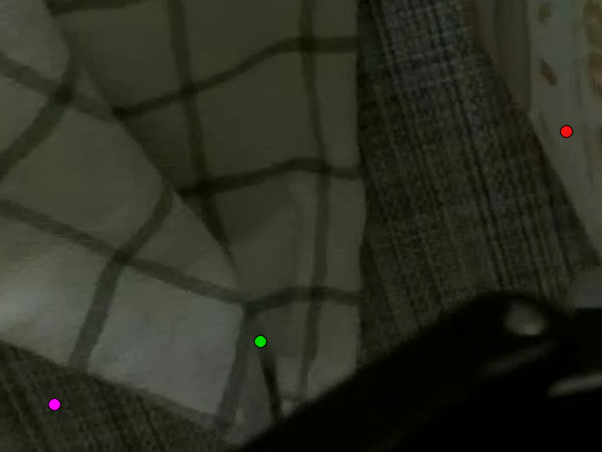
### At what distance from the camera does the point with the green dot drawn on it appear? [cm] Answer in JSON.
{"estimate_cm": 31.8}

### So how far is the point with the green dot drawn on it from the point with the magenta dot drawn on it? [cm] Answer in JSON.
{"estimate_cm": 9.6}

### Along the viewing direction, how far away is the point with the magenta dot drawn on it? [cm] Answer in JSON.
{"estimate_cm": 38.2}

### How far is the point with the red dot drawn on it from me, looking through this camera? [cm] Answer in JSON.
{"estimate_cm": 20.1}

